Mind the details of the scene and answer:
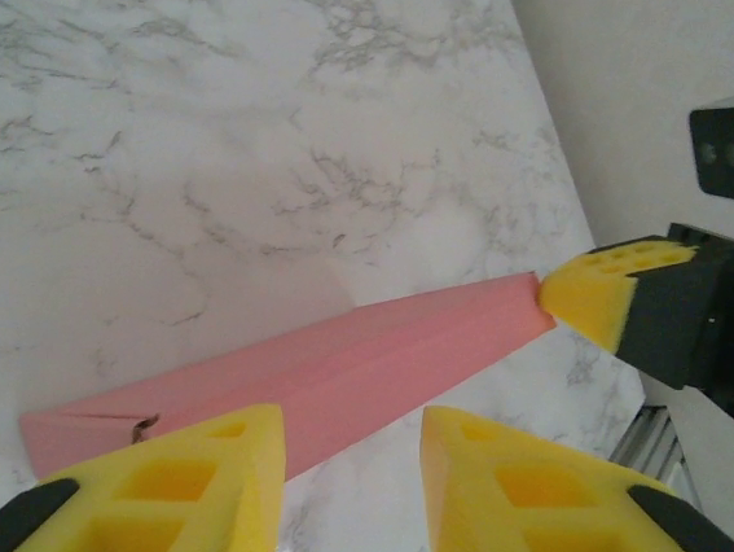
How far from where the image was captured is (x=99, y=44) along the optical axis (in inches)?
10.09

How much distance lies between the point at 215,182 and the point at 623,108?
55.2 centimetres

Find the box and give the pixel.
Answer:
(326,373)

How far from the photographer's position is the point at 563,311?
0.229 m

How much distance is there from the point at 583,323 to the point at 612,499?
0.573 feet

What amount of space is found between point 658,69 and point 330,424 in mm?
637

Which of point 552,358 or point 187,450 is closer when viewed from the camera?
point 187,450

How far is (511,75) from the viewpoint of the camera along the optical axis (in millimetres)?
588

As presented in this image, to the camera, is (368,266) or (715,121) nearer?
(715,121)

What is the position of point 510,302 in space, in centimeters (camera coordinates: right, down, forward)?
(6.2, 1.2, 22.3)

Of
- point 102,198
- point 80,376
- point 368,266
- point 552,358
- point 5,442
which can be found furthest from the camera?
point 552,358

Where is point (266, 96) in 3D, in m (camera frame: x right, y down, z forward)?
(-0.066, -0.117, 0.327)

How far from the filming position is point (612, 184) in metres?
0.663

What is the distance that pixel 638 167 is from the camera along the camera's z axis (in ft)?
2.097

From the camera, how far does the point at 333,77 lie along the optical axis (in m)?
0.376

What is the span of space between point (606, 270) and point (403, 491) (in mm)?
199

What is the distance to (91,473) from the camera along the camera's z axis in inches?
2.55

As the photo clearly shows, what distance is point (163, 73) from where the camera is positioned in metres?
0.279
